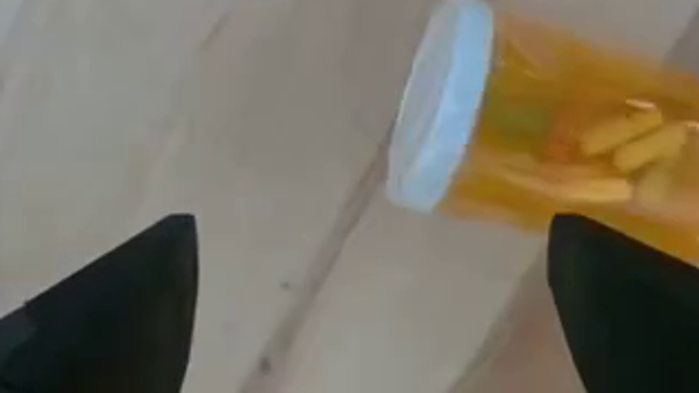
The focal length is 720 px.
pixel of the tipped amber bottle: (589, 145)
